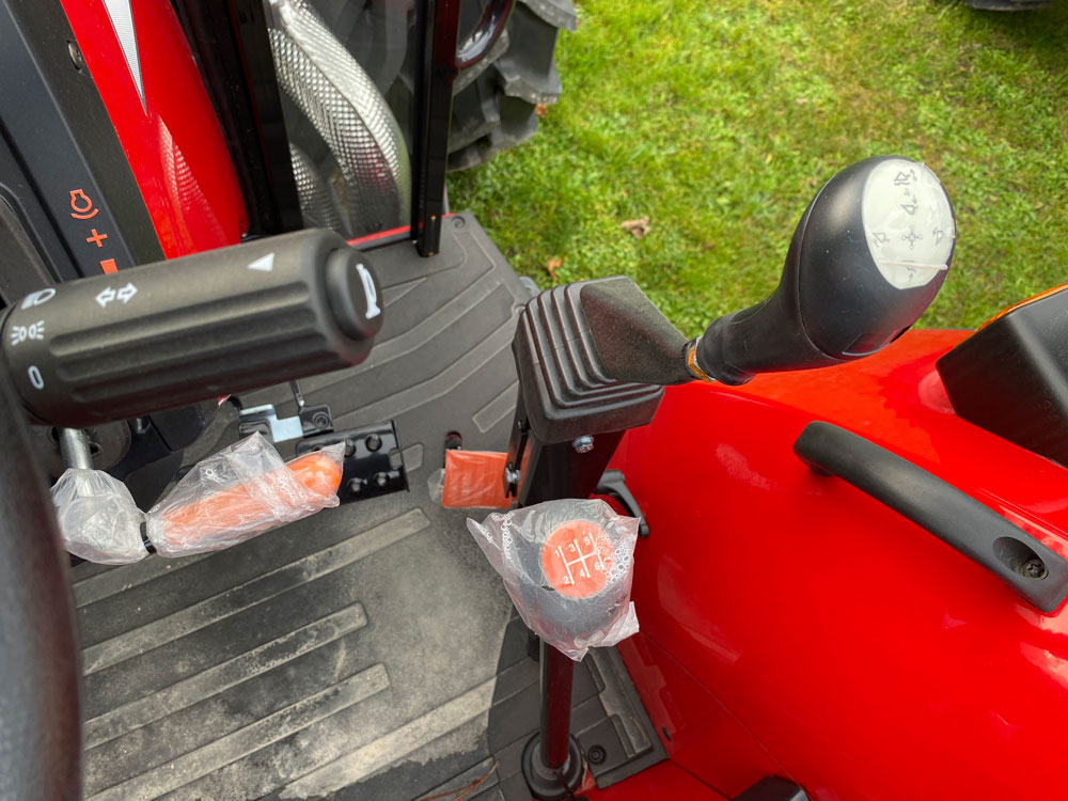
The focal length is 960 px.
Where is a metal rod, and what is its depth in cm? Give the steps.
Location: (555, 706)
Edge pixels: (554, 770), (555, 649)
Size in the image = √((555 - 554)² + (770 - 649)²) = 121 px
Physical size ≈ 7.9 cm
Distance from the camera = focal length × physical size / size in the image = 960 × 7.9 / 121 = 62.7 cm
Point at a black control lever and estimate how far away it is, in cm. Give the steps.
Location: (843, 276)
Edge pixels: (719, 380), (941, 188)
Size in the image = √((941 - 719)² + (380 - 188)²) = 294 px
Physical size ≈ 11.7 cm
Distance from the camera = focal length × physical size / size in the image = 960 × 11.7 / 294 = 38.2 cm
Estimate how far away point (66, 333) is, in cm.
37.3
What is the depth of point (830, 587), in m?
0.54
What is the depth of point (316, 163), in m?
0.90
